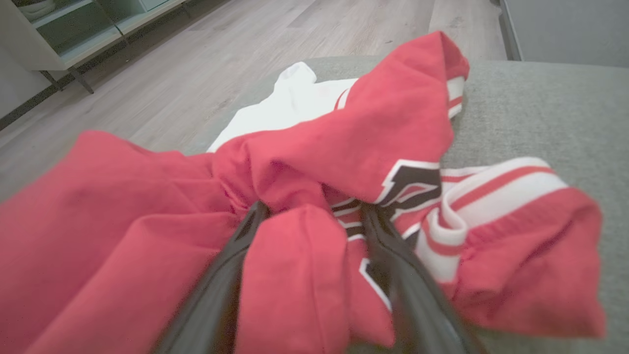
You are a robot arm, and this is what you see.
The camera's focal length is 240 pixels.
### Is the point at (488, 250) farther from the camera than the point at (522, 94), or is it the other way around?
the point at (522, 94)

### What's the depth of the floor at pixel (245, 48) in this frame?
1.166 metres

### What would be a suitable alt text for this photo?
A crumpled red and white garment with black markings lies on a gray surface in front of a gripper.

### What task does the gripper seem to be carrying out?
Handling or folding a garment

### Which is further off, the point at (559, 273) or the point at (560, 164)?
the point at (560, 164)

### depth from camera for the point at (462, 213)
0.081 metres

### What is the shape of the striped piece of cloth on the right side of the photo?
It is a loosely folded piece with a curled, rolled-over striped edge.

